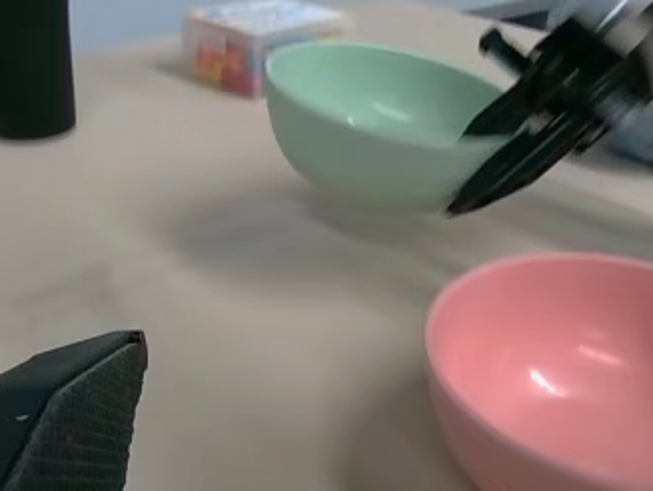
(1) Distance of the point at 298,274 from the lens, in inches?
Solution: It's roughly 16.2 inches from the lens.
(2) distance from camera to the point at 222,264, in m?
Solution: 0.424 metres from the camera.
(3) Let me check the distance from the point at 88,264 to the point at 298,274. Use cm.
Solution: ~11.4 centimetres
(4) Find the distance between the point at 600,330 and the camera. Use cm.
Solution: Estimated at 33.1 centimetres.
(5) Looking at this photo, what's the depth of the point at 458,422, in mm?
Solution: The camera is 248 millimetres from the point at 458,422.
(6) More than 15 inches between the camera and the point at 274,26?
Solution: yes
